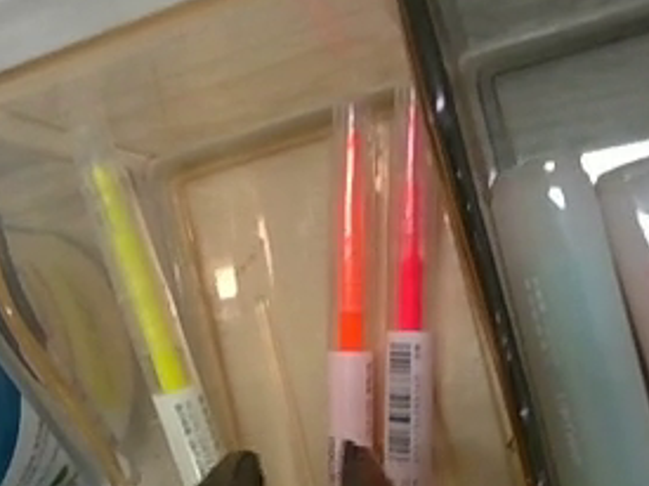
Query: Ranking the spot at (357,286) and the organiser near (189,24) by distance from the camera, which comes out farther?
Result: My answer is the spot at (357,286).
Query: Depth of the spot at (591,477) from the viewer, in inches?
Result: Its depth is about 6.4 in.
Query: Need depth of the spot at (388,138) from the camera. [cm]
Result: Its depth is about 20.4 cm.
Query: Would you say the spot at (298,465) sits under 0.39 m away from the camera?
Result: yep
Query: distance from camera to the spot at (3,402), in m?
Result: It's roughly 0.166 m from the lens.
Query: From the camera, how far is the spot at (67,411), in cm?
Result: Close to 16.2 cm.
